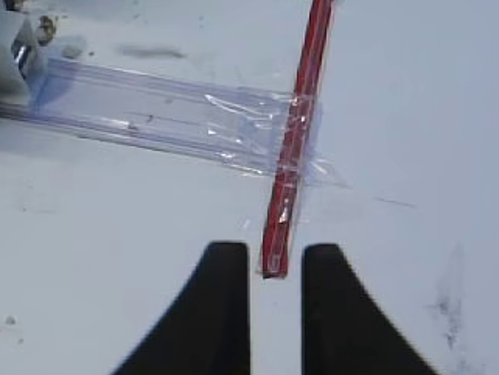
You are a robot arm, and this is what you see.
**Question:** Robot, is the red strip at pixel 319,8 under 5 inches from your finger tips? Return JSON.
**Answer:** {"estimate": false}

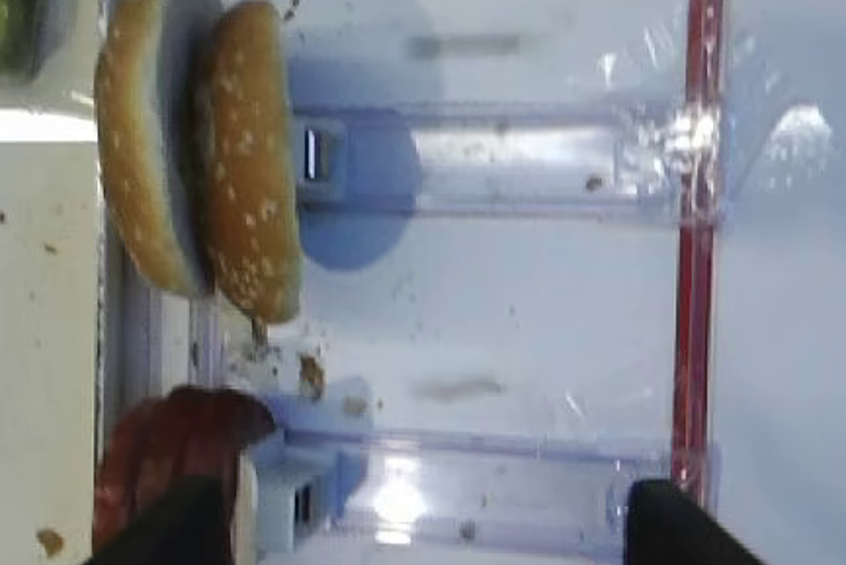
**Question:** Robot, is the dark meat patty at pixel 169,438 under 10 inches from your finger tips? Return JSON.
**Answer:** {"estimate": true}

